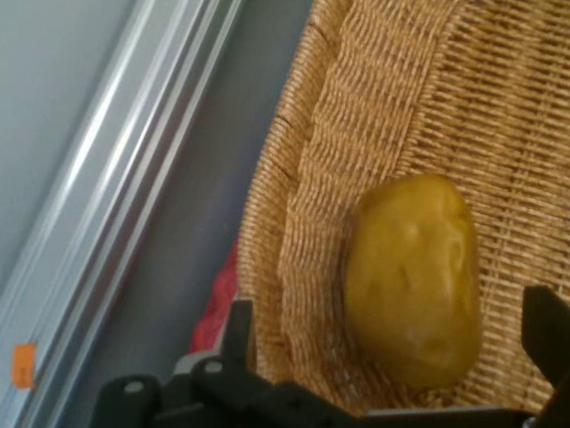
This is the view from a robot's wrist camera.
What's the range from the camera to point (530, 97)? A rough figure will do.
~31 centimeters
distance camera point (450, 124)
A rough figure will do.
~31 centimeters
Measure the straight-line distance from point (450, 124) to point (530, 97). A rough figure will do.
~4 centimeters
Estimate the distance between the camera and point (511, 49). A rough figure will do.
~31 centimeters
Farther one, point (502, 21) or point (254, 196)?
point (502, 21)
How far from the camera would you say point (284, 211) is? A rough figure will do.
~29 centimeters
